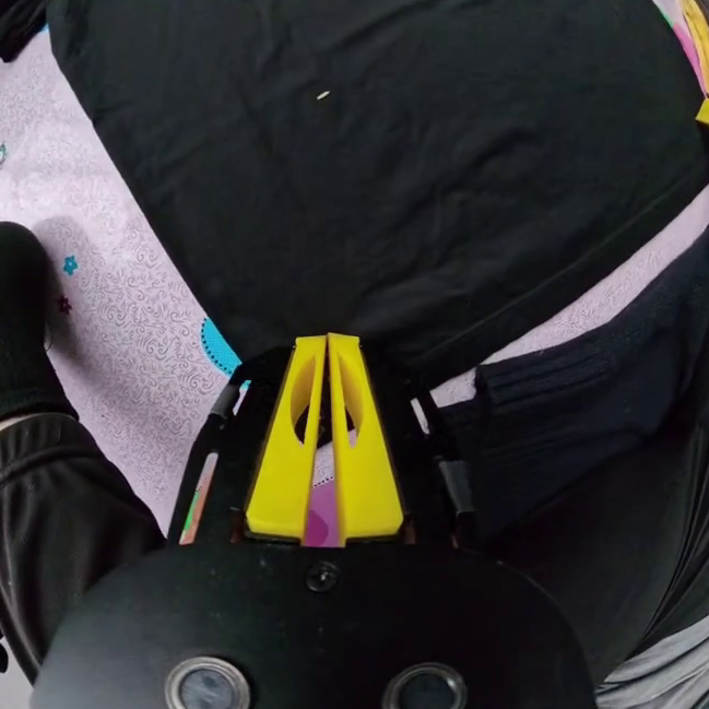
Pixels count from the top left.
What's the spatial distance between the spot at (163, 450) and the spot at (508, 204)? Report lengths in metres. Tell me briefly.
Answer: Measured in 3D, the distance from the spot at (163, 450) to the spot at (508, 204) is 0.410 m.
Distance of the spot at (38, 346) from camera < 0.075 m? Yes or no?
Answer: no
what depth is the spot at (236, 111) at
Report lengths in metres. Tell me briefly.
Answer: Seen from the camera, the spot at (236, 111) lies at a depth of 0.174 m.
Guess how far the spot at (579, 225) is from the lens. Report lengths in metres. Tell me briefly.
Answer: The range from the camera to the spot at (579, 225) is 0.224 m.
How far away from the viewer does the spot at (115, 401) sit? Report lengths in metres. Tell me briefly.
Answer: Looking through the camera, the spot at (115, 401) is about 0.260 m away.
